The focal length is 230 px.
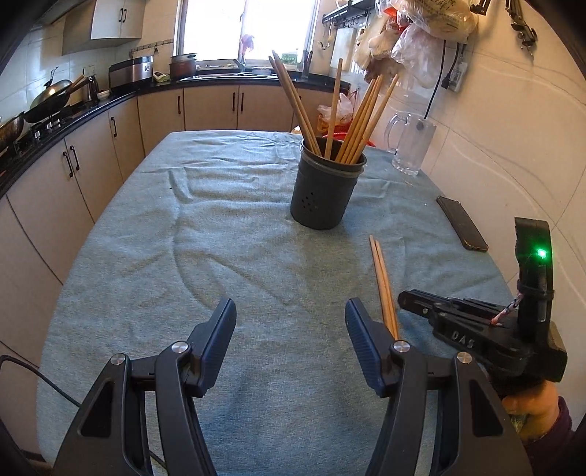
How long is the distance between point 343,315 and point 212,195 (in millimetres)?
244

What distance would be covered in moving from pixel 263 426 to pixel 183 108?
1608 millimetres

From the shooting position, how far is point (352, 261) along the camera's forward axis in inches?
10.55

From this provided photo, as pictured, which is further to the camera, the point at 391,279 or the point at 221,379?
the point at 391,279

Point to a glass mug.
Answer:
(410, 145)

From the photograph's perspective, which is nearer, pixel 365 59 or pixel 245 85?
pixel 365 59

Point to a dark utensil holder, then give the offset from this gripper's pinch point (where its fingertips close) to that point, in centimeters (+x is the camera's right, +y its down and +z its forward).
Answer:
[326,194], offset (4.1, -9.3, 12.7)

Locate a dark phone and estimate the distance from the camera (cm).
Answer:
(462, 227), 36.3 cm

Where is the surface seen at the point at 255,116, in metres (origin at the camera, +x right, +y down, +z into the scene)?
(-0.240, -0.835, 1.300)

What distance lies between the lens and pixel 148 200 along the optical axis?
0.29m

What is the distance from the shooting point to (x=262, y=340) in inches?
7.28

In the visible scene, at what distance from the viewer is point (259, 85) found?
3.758 ft

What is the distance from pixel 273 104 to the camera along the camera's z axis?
1.25 metres

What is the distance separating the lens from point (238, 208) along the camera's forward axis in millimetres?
304

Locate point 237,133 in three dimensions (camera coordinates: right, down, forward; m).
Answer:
(-0.137, -0.278, 0.508)

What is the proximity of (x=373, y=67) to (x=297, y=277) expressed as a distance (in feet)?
3.70

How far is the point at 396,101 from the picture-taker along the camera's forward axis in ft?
2.50

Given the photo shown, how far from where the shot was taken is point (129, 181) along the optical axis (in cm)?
31.7

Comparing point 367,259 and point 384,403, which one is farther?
point 367,259

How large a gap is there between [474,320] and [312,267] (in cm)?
17.7
